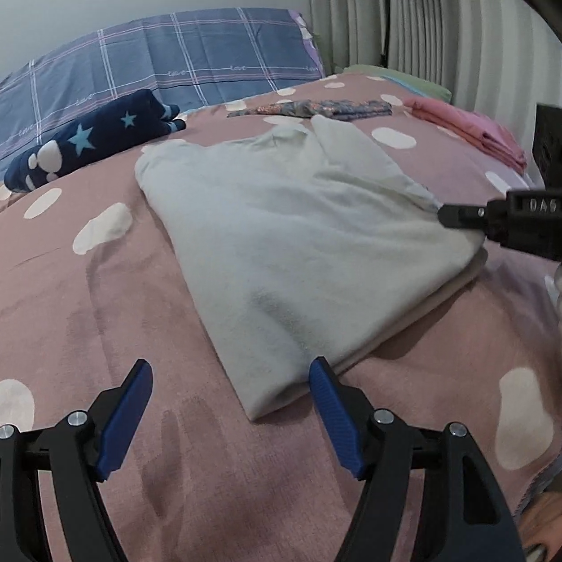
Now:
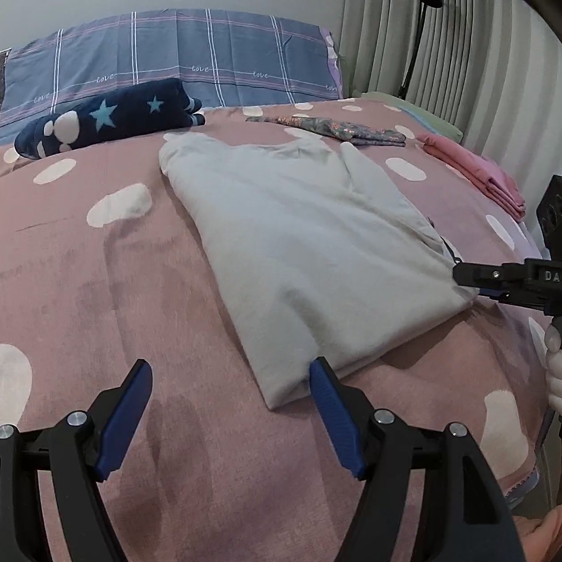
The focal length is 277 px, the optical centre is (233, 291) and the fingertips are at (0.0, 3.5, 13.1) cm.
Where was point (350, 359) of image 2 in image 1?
[340, 356]
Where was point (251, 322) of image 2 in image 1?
[222, 332]
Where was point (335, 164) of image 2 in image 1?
[312, 146]
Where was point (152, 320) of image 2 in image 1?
[134, 340]
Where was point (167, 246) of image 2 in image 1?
[146, 263]
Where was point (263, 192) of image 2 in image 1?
[237, 189]
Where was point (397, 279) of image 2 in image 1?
[386, 255]
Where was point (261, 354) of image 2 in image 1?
[238, 364]
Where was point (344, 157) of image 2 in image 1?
[318, 135]
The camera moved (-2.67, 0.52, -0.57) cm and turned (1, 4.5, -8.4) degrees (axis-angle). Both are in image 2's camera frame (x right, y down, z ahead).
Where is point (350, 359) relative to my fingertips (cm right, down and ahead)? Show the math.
Same point in image 1: (340, 356)
Lens distortion: too large to triangulate
Estimated depth ≈ 12.5 cm
Right of the camera ≈ 5.8 cm
Down from the camera ≈ 3.3 cm
From the fingertips = (right, down, depth) - fingertips = (5.8, 3.3, 12.5) - (0.0, 3.5, 13.1) = (5.8, -0.2, -0.6) cm
Between the fingers? no
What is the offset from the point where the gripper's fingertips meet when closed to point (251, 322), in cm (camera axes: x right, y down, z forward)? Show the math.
Same point in image 1: (222, 332)
Lens distortion: small
Corrected for the turn = (222, 332) rotated by (-1, -4.5, 8.4) degrees = (194, 334)
Shift in x = 194 - 251 = -57 px
Pixels from centre = 194 - 233 = -39 px
Depth = (focal length * move right - pixels from centre * move ahead) / shift = (277 * (-2.67) - (-39) * (-0.57)) / (-57) = (-739.59 - 22.23) / (-57) = -761.82 / (-57) = 13.4 cm
Right of the camera = (x - centre x) * depth / focal length = (251 - 233) * 13.4 / 277 = 0.9 cm
Down from the camera = (y - centre y) * depth / focal length = (322 - 291) * 13.4 / 277 = 1.5 cm
From the fingertips = (right, down, depth) - fingertips = (0.9, 1.5, 13.4) - (0.0, 3.5, 13.1) = (0.9, -2.0, 0.3) cm
Between the fingers? no
